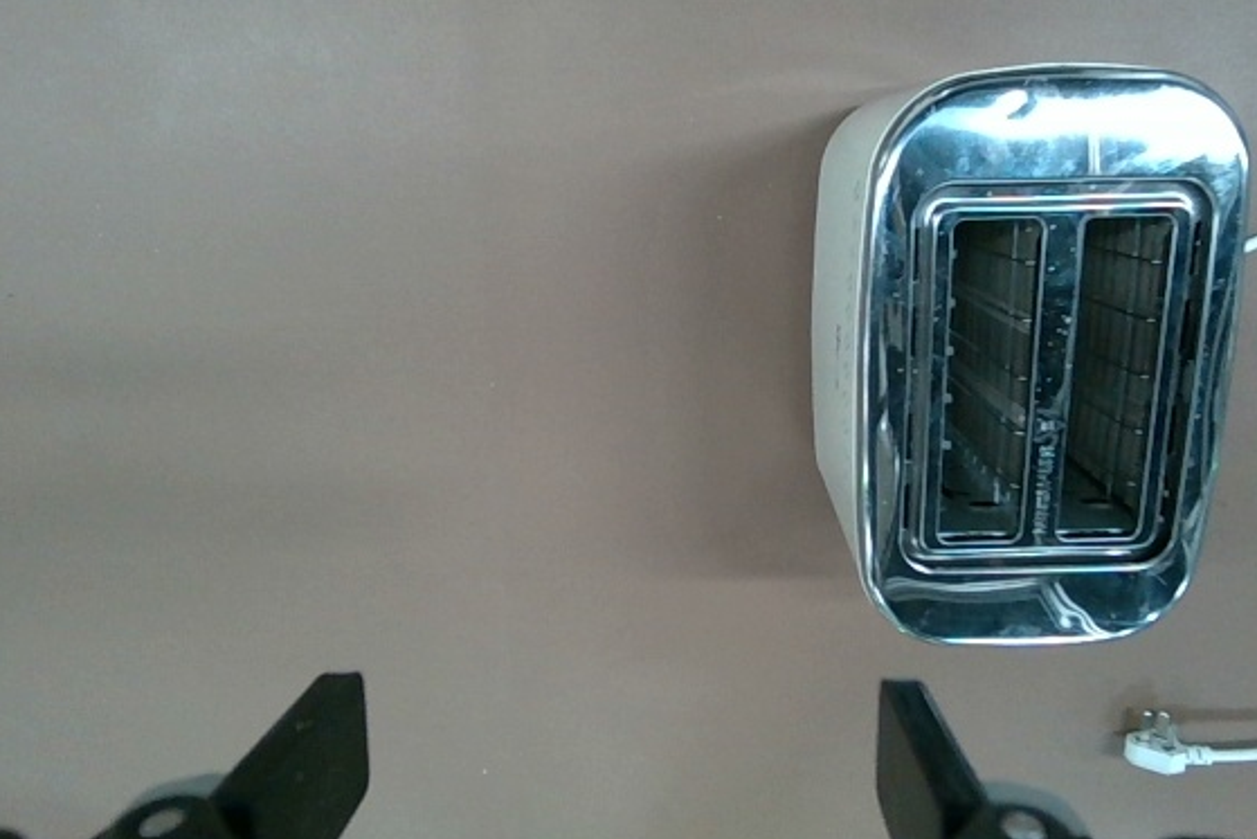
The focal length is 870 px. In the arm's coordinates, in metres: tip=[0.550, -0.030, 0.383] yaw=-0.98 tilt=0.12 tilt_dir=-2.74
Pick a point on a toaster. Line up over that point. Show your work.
Toaster: pixel (1051, 356)
Going straight down, the gripper lands at: (676, 335)
Gap right in the picture ≈ 0.158 m
Gap up in the picture ≈ 0.023 m, ignoring height (the point only appears below the landing spot because of the viewpoint)
Picture right, in the arm's axes = (cos(yaw), sin(yaw)) = (cos(-0.98), sin(-0.98)) = (0.557, -0.830)
Picture up, in the arm's axes = (-sin(yaw), cos(yaw)) = (0.830, 0.557)
Move = gap right · picture right + gap up · picture up = 0.158 · (0.557, -0.830) + 0.023 · (0.830, 0.557) = (0.107, -0.118) m
Goal = tip + move = (0.550, -0.030) + (0.107, -0.118) = (0.657, -0.148) m
Length of the move = √(0.107² + (-0.118)²) = 0.159 m
Lined up before moving (within 0.02 m)? 0.159 ≥ 0.02, so no
